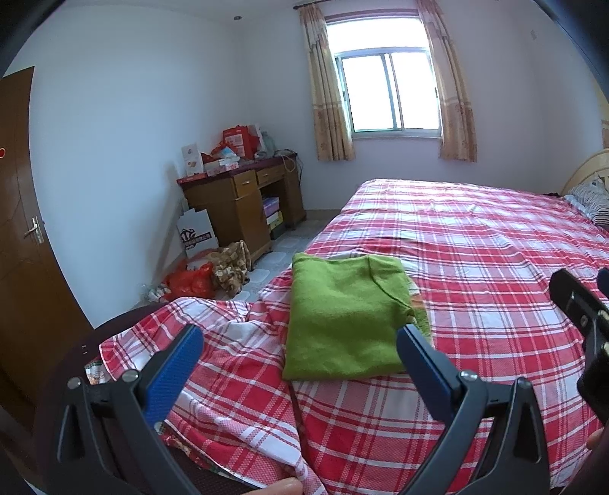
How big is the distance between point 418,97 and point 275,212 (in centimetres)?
191.7

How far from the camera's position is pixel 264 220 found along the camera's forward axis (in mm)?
1945

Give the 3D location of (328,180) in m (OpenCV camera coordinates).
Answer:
(0.340, -0.856, 2.433)

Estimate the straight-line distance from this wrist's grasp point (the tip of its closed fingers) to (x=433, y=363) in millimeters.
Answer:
79

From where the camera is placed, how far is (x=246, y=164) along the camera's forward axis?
5.494 ft

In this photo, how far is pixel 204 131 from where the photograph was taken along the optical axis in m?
1.875

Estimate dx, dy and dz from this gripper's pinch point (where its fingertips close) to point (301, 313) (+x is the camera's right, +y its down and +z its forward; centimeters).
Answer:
(0.7, 4.7, 20.8)

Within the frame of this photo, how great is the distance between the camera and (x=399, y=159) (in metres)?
2.029

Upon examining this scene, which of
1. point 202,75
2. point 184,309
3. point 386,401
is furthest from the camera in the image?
point 202,75

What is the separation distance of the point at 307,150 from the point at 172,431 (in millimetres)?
2582

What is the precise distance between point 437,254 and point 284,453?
545 millimetres

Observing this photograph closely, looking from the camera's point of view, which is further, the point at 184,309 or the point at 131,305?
the point at 131,305

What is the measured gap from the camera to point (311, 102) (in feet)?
6.833

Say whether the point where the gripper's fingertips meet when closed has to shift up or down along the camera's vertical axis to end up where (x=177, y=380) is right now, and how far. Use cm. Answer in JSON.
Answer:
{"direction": "down", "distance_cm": 1.8}

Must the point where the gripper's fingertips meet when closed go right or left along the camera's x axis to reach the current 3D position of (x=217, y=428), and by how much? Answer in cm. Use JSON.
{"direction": "left", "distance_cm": 9.8}

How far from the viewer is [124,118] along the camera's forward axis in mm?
1124

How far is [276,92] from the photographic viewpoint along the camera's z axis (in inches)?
84.61

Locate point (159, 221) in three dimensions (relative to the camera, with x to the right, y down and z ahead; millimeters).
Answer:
(-1088, -297, 1593)

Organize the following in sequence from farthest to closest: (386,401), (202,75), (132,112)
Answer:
(202,75), (132,112), (386,401)

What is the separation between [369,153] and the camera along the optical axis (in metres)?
2.129

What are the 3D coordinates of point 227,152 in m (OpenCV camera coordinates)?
(-0.628, -0.953, 1.880)

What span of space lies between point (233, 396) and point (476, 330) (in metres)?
0.392

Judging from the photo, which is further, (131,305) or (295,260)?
(131,305)

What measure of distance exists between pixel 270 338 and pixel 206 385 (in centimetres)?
12.9

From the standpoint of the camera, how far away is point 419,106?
1.724 meters

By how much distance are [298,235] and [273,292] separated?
1.837m
